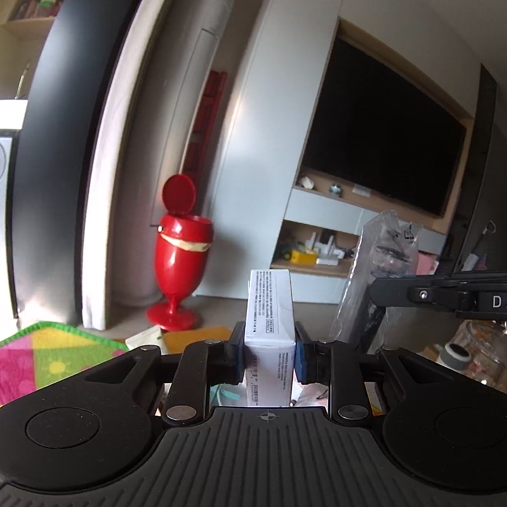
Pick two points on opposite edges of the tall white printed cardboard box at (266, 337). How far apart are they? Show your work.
Real size ≈ 2.1 cm
Edge pixels: (244, 337), (295, 338)
Apparent size = sqrt((295 - 244)^2 + (338 - 337)^2) = 51 px
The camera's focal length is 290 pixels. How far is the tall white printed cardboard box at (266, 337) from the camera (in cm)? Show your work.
Depth = focal length * real size / apparent size = 290 * 2.1 / 51 = 11.9 cm
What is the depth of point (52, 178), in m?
0.867
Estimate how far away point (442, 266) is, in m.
2.678
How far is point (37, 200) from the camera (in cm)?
86.8
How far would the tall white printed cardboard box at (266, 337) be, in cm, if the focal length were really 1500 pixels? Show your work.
Depth = focal length * real size / apparent size = 1500 * 2.1 / 51 = 61.8 cm
